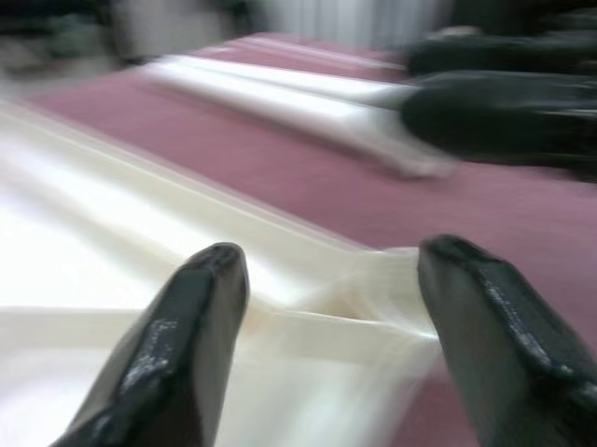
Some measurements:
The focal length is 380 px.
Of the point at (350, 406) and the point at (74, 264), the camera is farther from the point at (74, 264).
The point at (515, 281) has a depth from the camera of 7.0 cm.
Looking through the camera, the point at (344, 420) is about 15.3 cm away.
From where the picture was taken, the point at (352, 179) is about 29.7 cm away.
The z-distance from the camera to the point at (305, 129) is 36.7 cm.
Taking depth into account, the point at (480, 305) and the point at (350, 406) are 10.8 cm apart.
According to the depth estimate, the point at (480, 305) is 6.9 cm from the camera.
